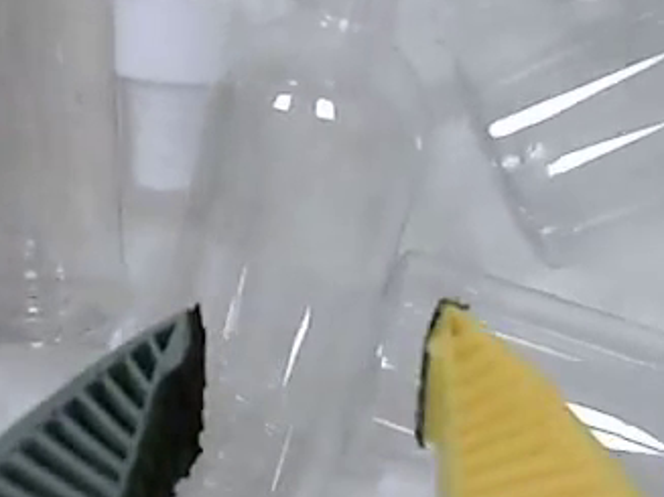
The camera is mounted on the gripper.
the surface at 17,337 distance from lens: 23.3 cm
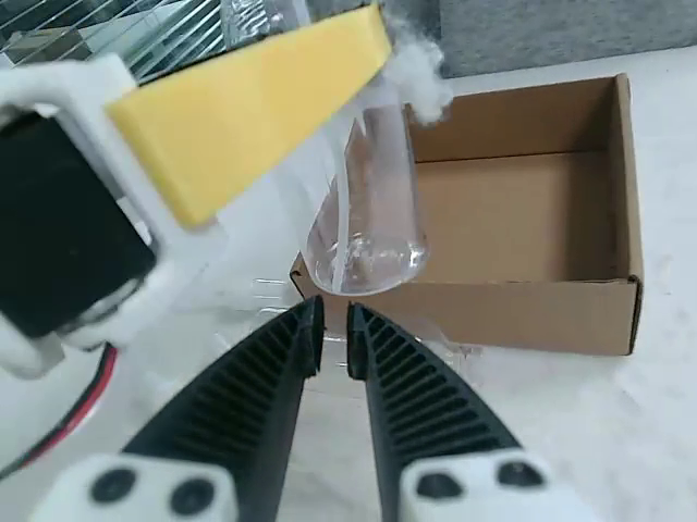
the surface at 436,158 distance from lens: 37.2 cm
